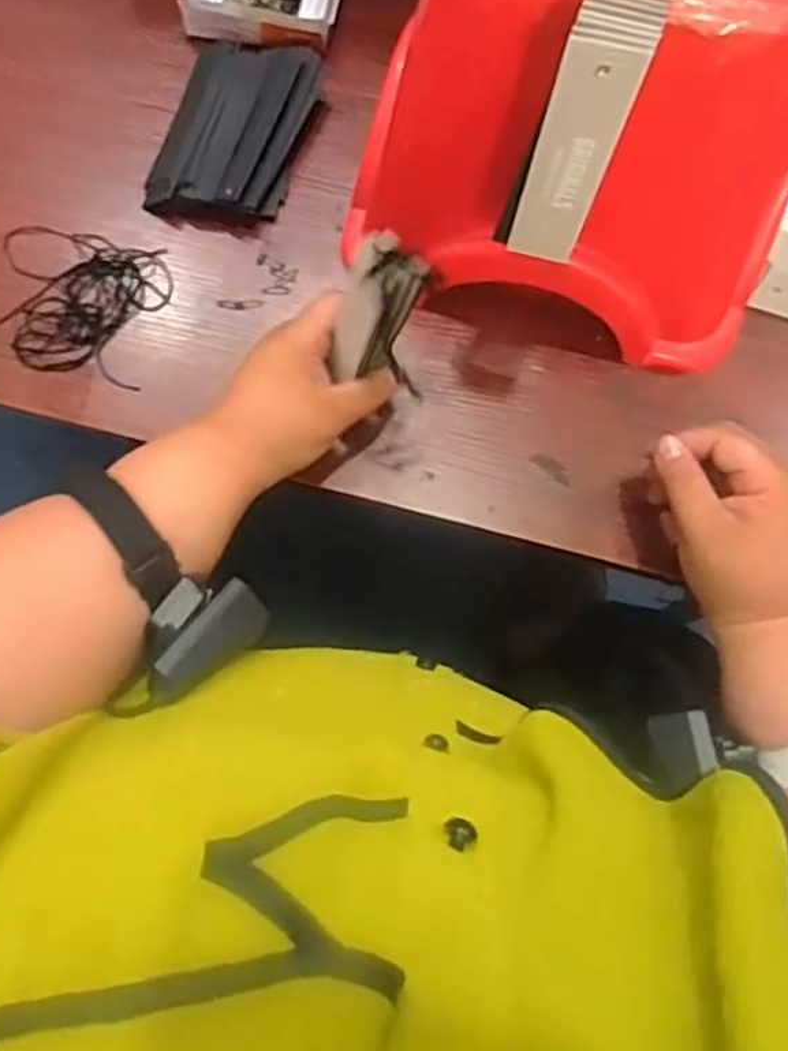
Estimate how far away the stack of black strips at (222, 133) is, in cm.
57.1
